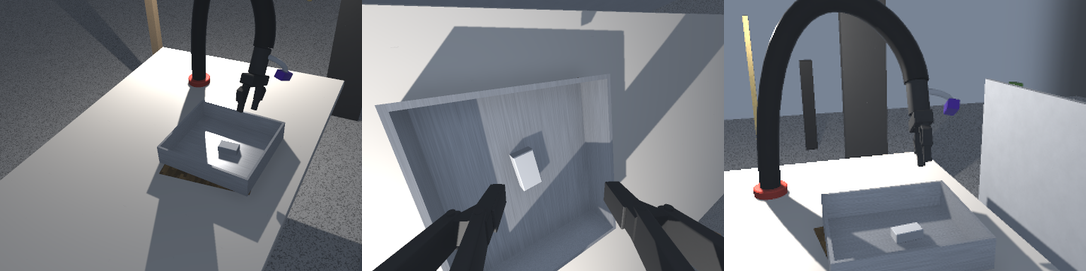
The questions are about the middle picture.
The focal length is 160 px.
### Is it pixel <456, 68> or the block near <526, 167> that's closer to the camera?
It's pixel <456, 68>.

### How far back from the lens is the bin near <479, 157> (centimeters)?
About 24 centimeters.

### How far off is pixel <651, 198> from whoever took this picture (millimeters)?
Estimated at 521 millimeters.

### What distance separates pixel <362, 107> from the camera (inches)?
Depth: 7 inches.

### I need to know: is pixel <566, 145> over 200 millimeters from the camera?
yes

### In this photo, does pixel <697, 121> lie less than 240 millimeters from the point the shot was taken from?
no

